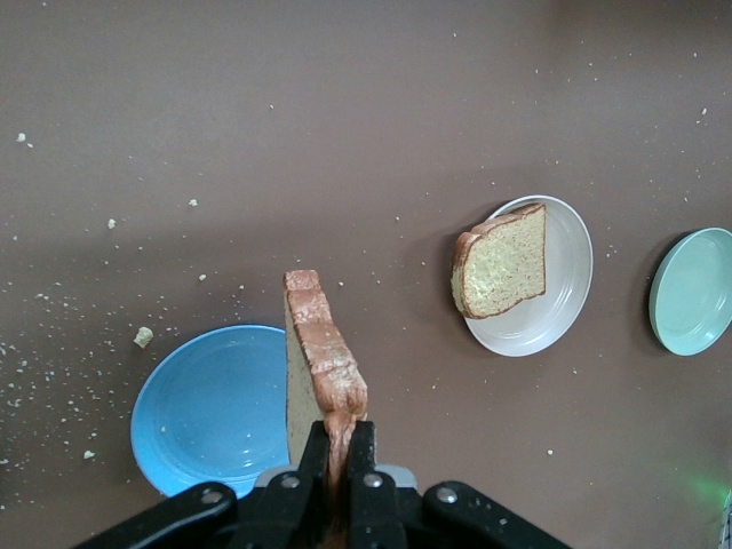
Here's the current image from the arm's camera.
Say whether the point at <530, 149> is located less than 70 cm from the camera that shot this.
yep
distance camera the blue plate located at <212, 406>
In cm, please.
43.5 cm
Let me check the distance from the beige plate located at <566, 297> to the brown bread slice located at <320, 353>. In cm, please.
48.5 cm
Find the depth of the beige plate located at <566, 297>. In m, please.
0.568 m
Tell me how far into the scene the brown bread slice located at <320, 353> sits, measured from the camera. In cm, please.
16.5 cm
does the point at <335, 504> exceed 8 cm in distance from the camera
yep
